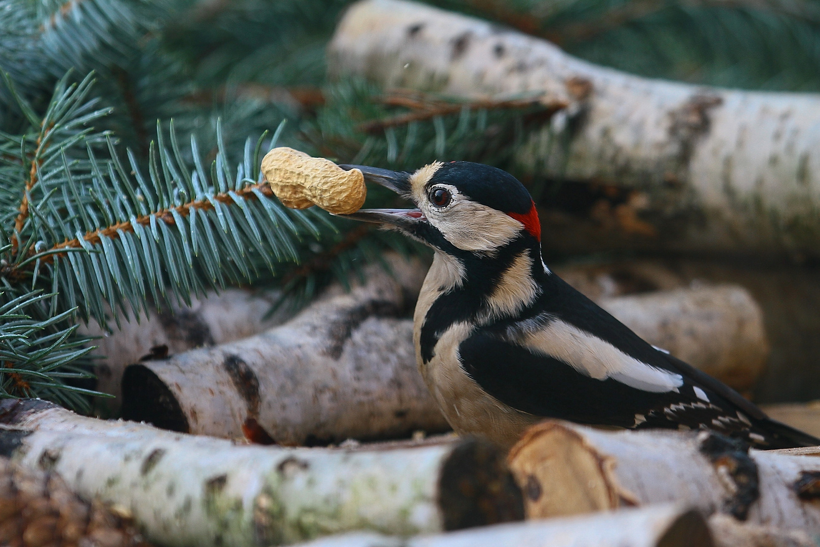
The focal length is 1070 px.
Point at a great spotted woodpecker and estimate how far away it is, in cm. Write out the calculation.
Position in the image: (535, 325)
Edges: (349, 168), (817, 443)
Size in pixels = √((817 − 349)² + (443 − 168)²) = 543 px
Actual size ≈ 17.7 cm
Depth = focal length × actual size / size in pixels = 1070 × 17.7 / 543 = 34.9 cm
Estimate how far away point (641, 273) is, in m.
0.499
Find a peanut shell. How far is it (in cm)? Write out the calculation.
Position in the image: (313, 182)
Edges: (261, 165), (363, 198)
Size in pixels = √((363 − 261)² + (198 − 165)²) = 107 px
Actual size ≈ 3.0 cm
Depth = focal length × actual size / size in pixels = 1070 × 3.0 / 107 = 30.0 cm
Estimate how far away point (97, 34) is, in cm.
36.8
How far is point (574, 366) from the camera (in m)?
0.340
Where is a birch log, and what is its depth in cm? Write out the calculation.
Position in the image: (383, 369)
Edges: (123, 403), (757, 320)
Size in pixels = √((757 − 123)² + (403 − 320)²) = 639 px
Actual size ≈ 22.4 cm
Depth = focal length × actual size / size in pixels = 1070 × 22.4 / 639 = 37.5 cm
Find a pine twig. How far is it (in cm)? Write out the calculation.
Position in the image: (142, 221)
Edges: (0, 271), (268, 185)
Size in pixels = √((268 − 0)² + (271 − 185)²) = 281 px
Actual size ≈ 7.8 cm
Depth = focal length × actual size / size in pixels = 1070 × 7.8 / 281 = 29.7 cm
